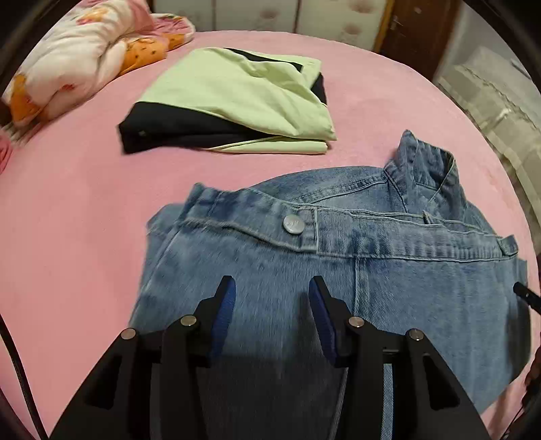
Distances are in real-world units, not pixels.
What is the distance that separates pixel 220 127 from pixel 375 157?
194 millimetres

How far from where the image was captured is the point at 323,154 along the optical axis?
223mm

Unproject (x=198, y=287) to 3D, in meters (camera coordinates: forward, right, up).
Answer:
(0.136, -0.047, -0.040)

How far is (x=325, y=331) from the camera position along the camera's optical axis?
0.082m

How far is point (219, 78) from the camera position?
0.233 metres

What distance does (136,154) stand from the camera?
21.5cm

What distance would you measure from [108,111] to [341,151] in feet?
1.461

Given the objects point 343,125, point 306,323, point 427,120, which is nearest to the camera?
point 306,323

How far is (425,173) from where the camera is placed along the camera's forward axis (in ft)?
0.664

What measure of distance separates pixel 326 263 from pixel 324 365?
75mm

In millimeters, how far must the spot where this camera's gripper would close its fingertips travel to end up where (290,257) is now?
31

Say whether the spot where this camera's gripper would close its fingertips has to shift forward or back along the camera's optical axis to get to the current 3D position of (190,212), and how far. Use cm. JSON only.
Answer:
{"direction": "forward", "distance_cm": 2.8}

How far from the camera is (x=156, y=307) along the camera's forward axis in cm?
12.6

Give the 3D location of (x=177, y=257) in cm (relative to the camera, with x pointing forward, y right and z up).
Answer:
(14.4, -6.6, -2.0)

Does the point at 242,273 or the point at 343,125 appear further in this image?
the point at 343,125

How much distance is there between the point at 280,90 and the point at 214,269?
23.1 centimetres

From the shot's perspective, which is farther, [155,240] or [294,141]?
[294,141]

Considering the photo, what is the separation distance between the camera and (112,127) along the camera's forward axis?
25.4 cm

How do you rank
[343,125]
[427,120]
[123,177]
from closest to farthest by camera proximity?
[123,177]
[343,125]
[427,120]

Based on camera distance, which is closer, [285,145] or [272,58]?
[285,145]

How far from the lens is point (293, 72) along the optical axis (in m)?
0.237

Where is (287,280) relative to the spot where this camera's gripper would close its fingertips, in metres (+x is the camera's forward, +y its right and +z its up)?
(0.012, 0.015, -0.001)

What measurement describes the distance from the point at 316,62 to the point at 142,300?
42.3cm

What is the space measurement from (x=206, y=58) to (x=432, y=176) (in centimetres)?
40.7

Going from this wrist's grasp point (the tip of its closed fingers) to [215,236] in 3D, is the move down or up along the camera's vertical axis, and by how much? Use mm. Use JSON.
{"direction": "up", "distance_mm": 30}

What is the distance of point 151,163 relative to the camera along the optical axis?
20.7 centimetres

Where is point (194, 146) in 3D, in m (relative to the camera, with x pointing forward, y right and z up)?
(0.209, -0.079, 0.093)
